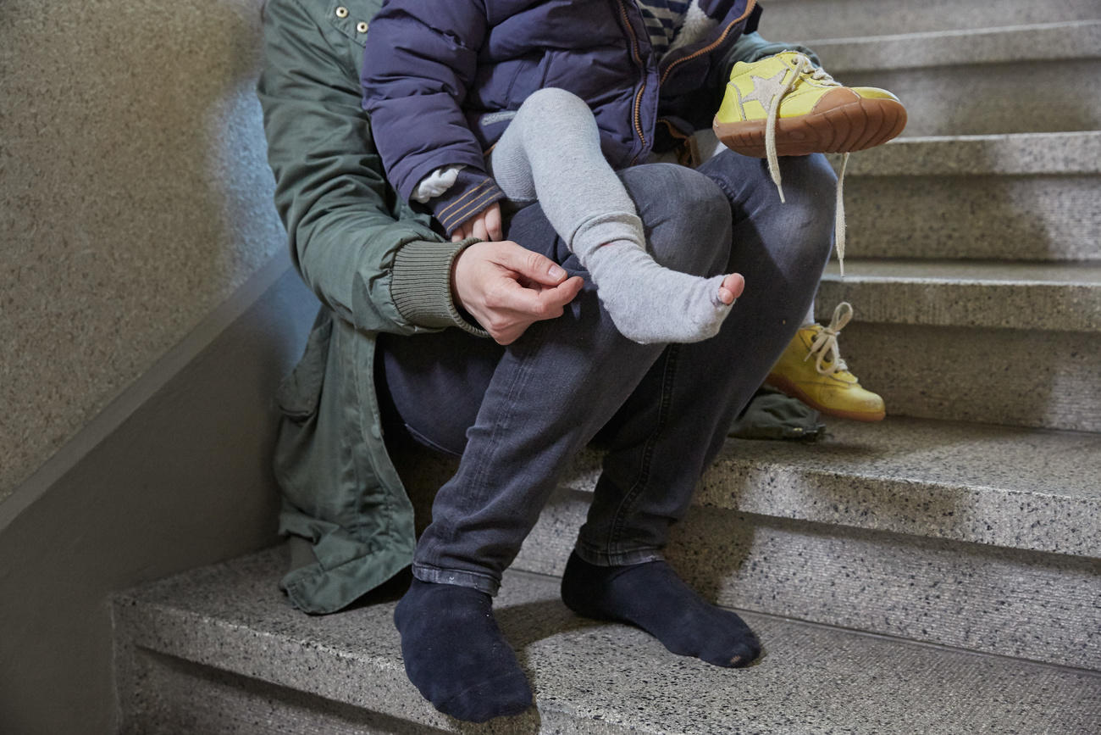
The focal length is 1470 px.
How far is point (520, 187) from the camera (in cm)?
144.6
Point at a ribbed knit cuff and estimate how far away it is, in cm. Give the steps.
Position in the image: (428, 285)
Edge pixels: (414, 241), (444, 326)
Span in pixels = √((444 - 414)² + (326 - 241)²) = 90 px
Real span ≈ 8.6 cm
Depth = focal length · real span / span in pixels = 1470 · 8.6 / 90 = 140.5 cm
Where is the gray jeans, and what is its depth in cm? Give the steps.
Position in the image: (611, 372)
Edge pixels: (413, 565), (832, 171)
Span in pixels = √((832 - 413)² + (565 - 171)²) = 575 px
Real span ≈ 56.9 cm
Depth = focal length · real span / span in pixels = 1470 · 56.9 / 575 = 145.5 cm
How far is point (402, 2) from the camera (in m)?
1.470
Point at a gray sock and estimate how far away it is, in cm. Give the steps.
Position in the image: (600, 221)
Edge pixels: (518, 111), (693, 341)
Span in pixels = √((693 - 518)² + (341 - 111)²) = 289 px
Real span ≈ 25.7 cm
Depth = focal length · real span / span in pixels = 1470 · 25.7 / 289 = 130.7 cm
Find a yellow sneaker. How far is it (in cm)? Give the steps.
Position in the image: (802, 110)
Edge pixels: (722, 103), (905, 119)
Span in pixels = √((905 - 722)² + (119 - 103)²) = 184 px
Real span ≈ 16.9 cm
Depth = focal length · real span / span in pixels = 1470 · 16.9 / 184 = 135.0 cm
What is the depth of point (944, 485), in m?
1.441
